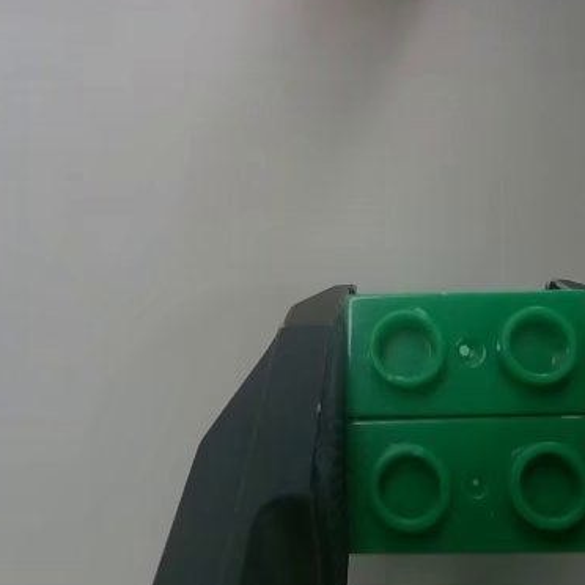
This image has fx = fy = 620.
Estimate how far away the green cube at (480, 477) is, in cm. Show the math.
Real span ≈ 1.6 cm
Edges: (480, 419), (480, 552)
Apparent span = 552 − 419 = 133 px
Distance = focal length × real span ÷ apparent span = 620 × 1.6 ÷ 133 = 7.5 cm
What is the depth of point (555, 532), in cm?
7.3
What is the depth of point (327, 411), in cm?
6.8
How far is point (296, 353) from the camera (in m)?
0.07
